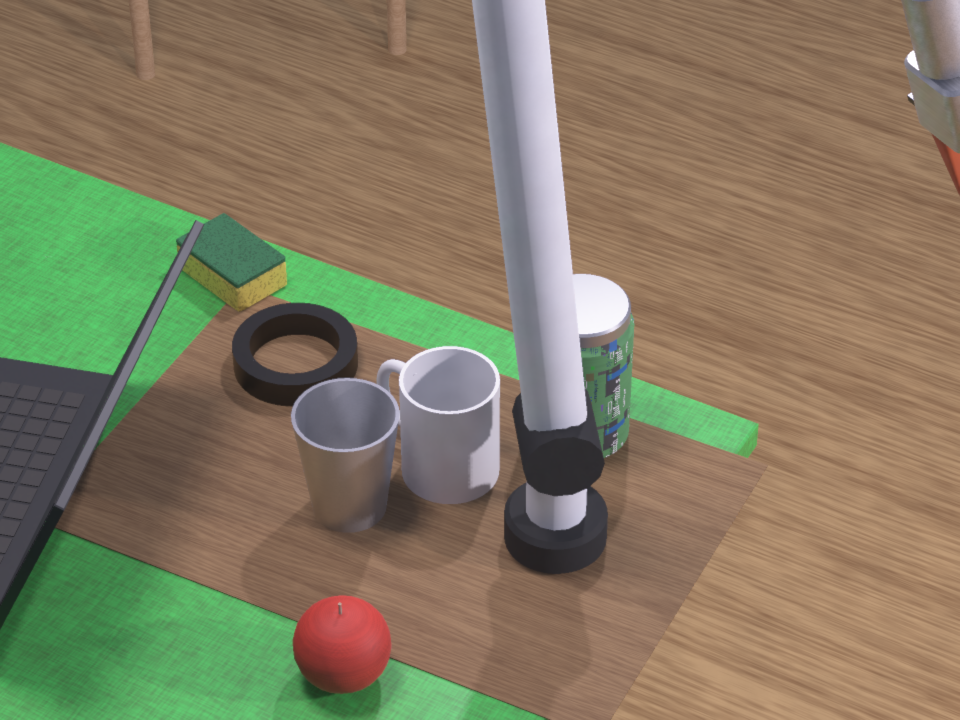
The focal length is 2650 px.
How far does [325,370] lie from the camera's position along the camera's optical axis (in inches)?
86.60

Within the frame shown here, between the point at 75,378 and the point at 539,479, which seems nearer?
the point at 539,479

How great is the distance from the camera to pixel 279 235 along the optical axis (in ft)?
12.076

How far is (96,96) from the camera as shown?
3924 millimetres

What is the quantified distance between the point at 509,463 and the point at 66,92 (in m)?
1.951

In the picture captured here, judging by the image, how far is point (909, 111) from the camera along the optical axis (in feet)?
12.778

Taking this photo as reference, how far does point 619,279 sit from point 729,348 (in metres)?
0.199

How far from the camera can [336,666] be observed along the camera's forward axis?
1927mm

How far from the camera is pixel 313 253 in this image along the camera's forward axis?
3.651 meters

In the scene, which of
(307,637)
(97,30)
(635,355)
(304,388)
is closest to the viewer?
(307,637)

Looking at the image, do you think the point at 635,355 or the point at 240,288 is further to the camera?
the point at 635,355

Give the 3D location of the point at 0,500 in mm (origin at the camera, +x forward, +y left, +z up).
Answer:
(2105, 381, -112)

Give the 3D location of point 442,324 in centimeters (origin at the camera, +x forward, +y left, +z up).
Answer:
(228.1, 3.2, 3.1)

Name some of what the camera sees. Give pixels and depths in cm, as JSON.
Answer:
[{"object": "cup", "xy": [346, 450], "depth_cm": 201.8}, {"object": "mug", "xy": [448, 423], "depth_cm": 205.8}]

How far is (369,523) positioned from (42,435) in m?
0.286

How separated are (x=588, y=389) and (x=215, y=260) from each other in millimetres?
389

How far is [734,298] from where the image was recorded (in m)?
3.579

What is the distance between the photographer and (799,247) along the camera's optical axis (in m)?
3.660
